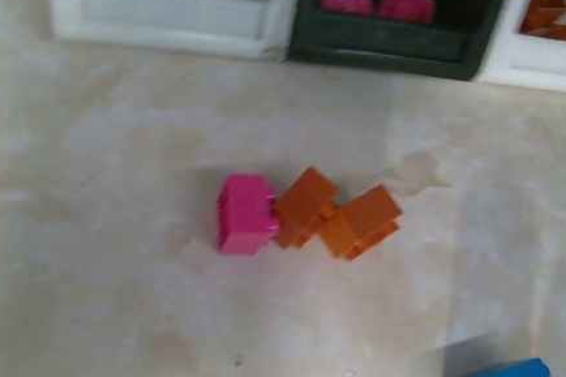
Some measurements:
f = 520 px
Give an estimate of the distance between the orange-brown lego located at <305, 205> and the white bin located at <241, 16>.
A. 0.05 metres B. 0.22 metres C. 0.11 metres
C
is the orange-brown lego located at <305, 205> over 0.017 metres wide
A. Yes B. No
A
